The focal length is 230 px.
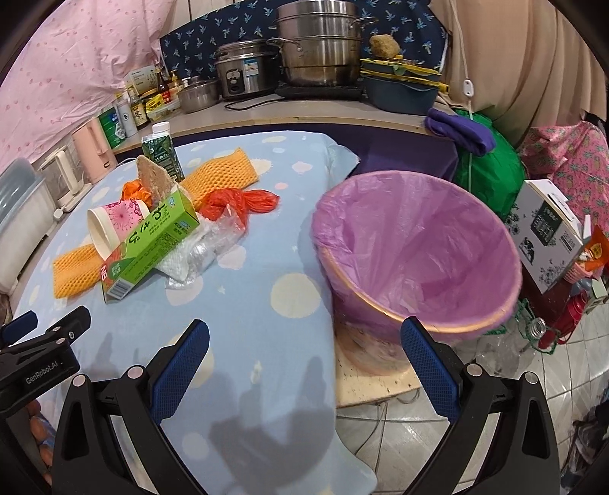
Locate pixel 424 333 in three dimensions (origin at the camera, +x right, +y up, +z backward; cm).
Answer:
(5.1, -3.4, -8.9)

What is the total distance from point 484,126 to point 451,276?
0.44 m

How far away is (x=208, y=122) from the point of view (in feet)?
1.88

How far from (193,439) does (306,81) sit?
851 mm

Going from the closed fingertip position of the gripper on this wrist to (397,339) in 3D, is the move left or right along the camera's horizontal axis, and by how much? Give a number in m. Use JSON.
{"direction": "right", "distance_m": 0.082}

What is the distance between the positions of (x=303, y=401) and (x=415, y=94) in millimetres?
659

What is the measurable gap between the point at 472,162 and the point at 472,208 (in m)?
0.43

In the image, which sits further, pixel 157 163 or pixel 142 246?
pixel 157 163

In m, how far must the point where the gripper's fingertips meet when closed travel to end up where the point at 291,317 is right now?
0.08

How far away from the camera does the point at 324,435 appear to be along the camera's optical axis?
0.14m

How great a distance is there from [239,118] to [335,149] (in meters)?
0.28

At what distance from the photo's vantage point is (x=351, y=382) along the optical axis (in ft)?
1.18

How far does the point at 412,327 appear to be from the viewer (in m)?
0.10

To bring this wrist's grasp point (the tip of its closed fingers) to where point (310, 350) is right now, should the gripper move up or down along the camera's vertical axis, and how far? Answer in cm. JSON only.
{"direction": "down", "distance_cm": 4.2}

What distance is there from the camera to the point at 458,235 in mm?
302

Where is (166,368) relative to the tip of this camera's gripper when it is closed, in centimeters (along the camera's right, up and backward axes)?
(-5.3, -0.5, 6.0)

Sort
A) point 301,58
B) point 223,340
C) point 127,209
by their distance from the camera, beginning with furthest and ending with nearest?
point 301,58
point 127,209
point 223,340

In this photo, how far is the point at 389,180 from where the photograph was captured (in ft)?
1.02

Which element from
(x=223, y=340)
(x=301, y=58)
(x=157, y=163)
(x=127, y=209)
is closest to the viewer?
(x=223, y=340)

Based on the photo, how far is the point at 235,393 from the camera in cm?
15.9

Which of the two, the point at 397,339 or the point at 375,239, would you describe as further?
the point at 375,239

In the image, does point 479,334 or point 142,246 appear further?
point 142,246

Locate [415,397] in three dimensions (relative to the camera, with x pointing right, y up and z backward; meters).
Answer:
(0.415, -0.538, -0.709)

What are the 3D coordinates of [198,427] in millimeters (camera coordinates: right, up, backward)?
(-86, -135, -136)

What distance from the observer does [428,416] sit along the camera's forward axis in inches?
25.51

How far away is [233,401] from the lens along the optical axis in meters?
0.15

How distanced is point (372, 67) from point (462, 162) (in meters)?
0.37
